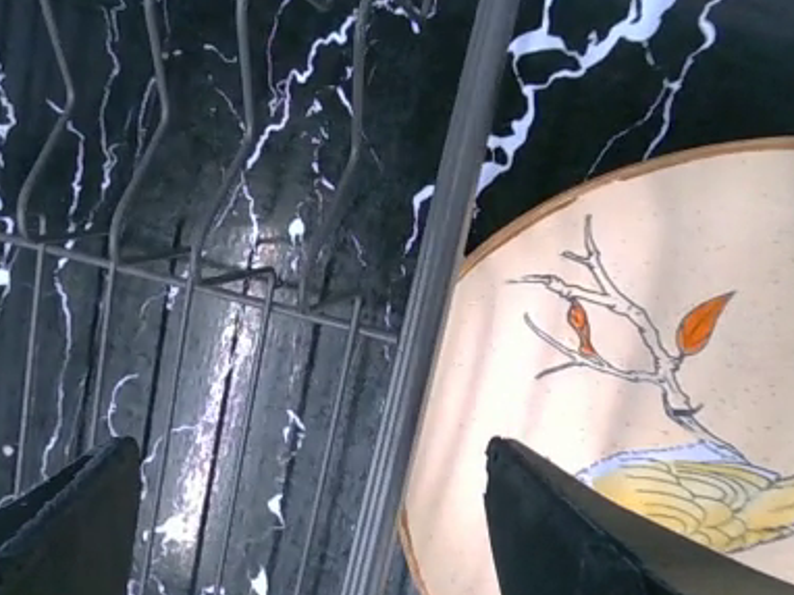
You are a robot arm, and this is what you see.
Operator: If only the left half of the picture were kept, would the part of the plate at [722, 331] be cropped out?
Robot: Yes
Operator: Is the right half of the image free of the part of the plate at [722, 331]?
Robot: No
